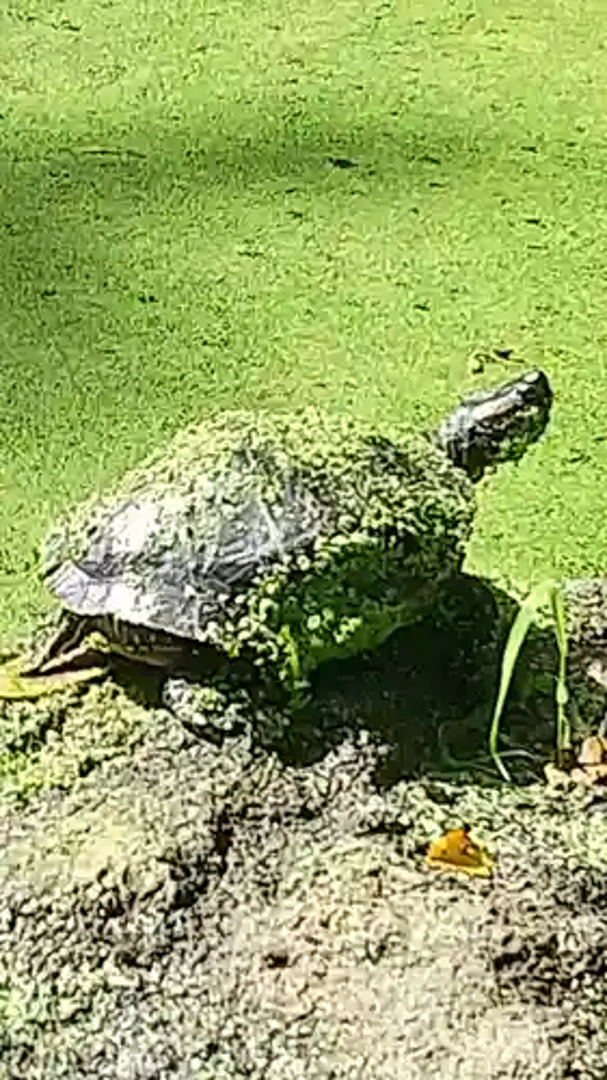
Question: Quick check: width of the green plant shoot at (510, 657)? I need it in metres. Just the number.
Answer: 0.03

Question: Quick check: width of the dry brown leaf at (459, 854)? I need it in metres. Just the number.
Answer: 0.02

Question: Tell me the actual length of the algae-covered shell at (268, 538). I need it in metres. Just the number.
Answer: 0.21

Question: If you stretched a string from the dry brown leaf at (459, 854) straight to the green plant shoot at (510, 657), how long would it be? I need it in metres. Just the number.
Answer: 0.09

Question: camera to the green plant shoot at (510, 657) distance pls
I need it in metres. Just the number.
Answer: 1.49

